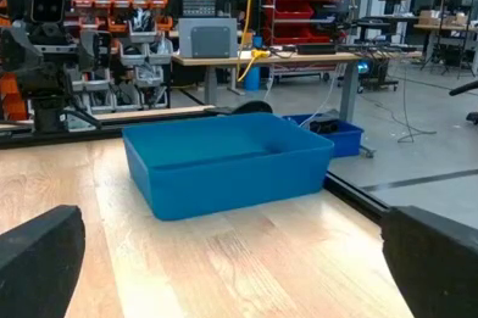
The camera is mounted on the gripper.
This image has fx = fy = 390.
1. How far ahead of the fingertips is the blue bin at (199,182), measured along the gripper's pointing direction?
~31.2 centimetres
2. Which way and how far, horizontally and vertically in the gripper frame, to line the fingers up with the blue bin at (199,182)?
0.5 centimetres to the left / 13.8 centimetres down
